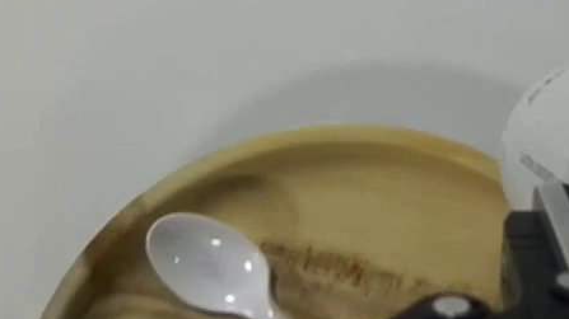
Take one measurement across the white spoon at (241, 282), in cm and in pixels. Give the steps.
Real span: about 3.3 cm
Opposite edges: (223, 315), (260, 248)
Apparent span = sqrt((260 - 223)^2 + (315 - 248)^2) = 77 px
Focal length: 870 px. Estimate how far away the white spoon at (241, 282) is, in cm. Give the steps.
Distance from the camera = focal length * real span / apparent span = 870 * 3.3 / 77 = 37.3 cm
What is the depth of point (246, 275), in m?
0.351
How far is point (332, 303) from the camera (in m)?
0.368
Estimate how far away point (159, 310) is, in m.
0.362
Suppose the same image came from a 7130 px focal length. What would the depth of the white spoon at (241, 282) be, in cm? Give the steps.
Distance from the camera = focal length * real span / apparent span = 7130 * 3.3 / 77 = 305.6 cm
